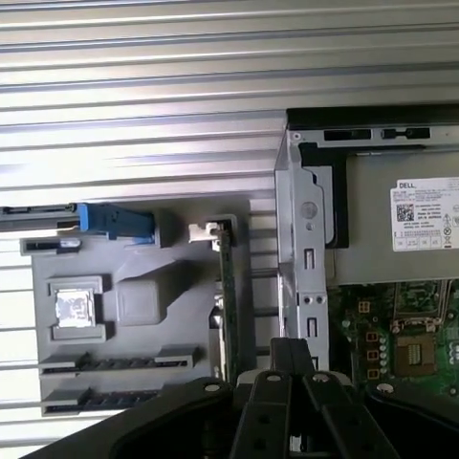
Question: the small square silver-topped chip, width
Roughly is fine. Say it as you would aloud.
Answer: four centimetres

